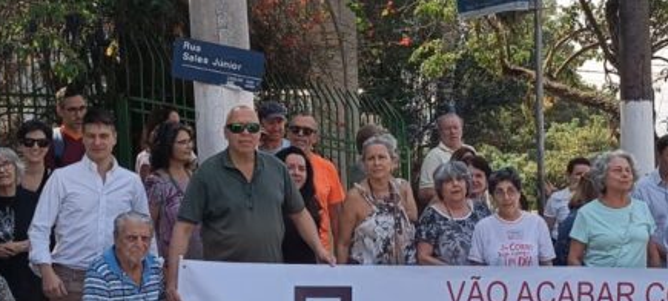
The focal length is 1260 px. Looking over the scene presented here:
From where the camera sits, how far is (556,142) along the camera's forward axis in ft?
106

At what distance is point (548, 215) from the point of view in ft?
31.4

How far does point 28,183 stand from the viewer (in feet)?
23.1

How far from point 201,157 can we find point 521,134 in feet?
70.7

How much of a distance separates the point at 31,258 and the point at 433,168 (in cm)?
391

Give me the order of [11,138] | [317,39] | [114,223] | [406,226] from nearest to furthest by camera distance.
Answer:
[114,223]
[406,226]
[11,138]
[317,39]

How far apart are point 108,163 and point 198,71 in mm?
1035

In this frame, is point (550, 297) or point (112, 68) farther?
point (112, 68)

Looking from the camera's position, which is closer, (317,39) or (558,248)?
(558,248)

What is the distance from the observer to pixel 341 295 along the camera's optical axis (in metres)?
6.64

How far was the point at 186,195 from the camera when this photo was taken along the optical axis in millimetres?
6779

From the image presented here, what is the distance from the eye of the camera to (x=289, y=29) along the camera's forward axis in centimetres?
1368

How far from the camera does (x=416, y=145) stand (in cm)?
1864

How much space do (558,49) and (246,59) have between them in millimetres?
14415

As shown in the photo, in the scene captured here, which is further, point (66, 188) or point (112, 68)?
point (112, 68)

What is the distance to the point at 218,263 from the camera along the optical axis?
6.57m

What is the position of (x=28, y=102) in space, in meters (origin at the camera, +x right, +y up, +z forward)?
(-2.53, 0.40, 10.84)

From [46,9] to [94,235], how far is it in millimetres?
4164

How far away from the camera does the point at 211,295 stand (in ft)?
21.5

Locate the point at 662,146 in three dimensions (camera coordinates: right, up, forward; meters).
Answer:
(2.30, 0.03, 8.64)

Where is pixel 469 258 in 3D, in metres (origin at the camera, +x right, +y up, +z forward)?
(0.77, -0.62, 7.09)

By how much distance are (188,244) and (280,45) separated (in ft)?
23.1

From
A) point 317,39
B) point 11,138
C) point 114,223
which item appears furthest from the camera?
point 317,39
